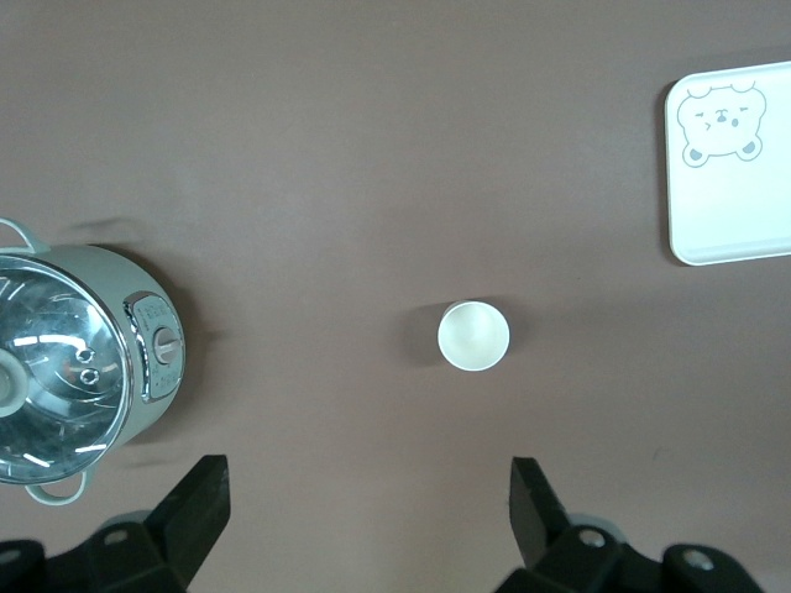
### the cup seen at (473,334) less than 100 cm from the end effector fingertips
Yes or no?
Yes.

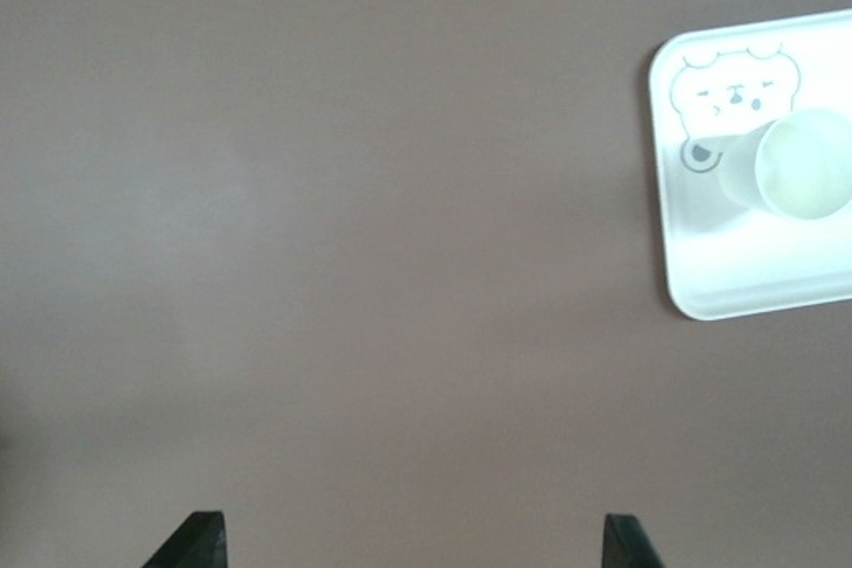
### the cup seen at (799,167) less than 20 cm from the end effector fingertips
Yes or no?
No.

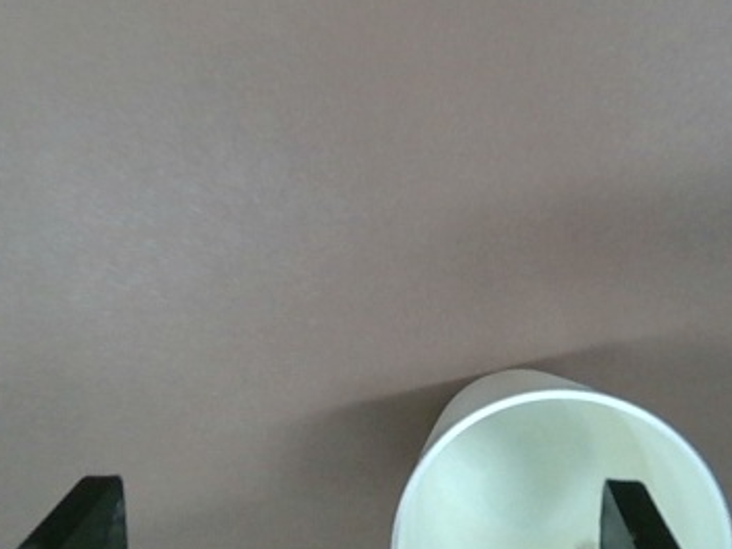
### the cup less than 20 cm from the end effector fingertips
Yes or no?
Yes.

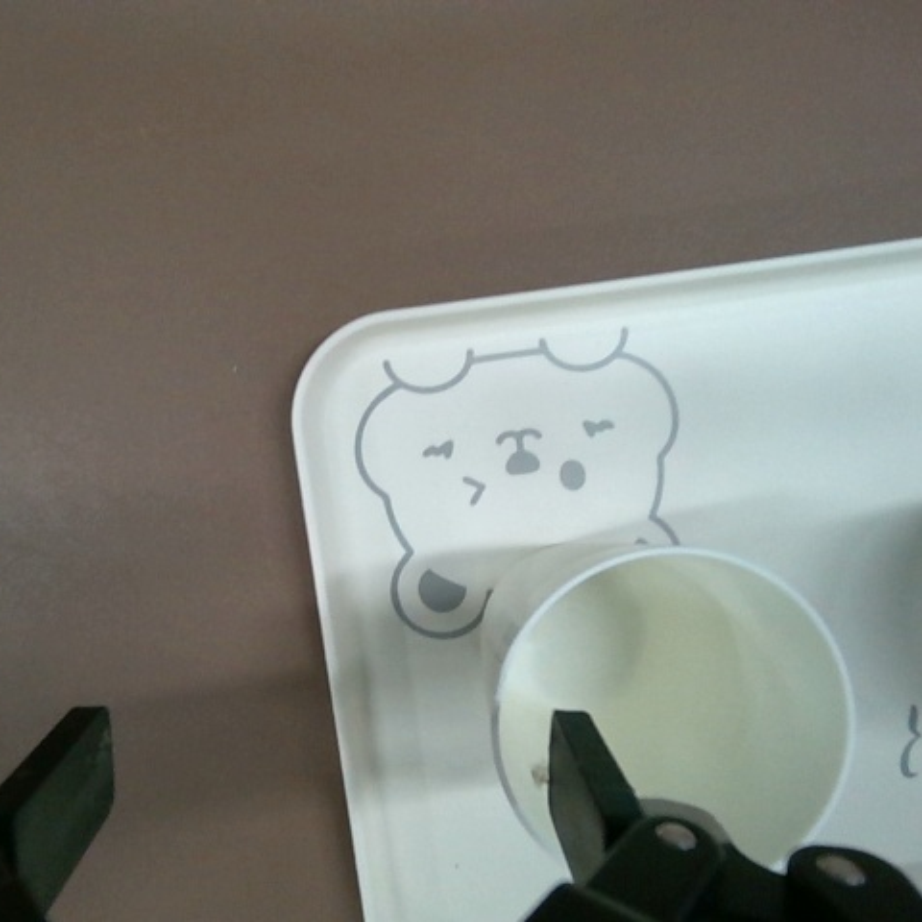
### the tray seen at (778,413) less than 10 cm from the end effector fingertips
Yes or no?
No.

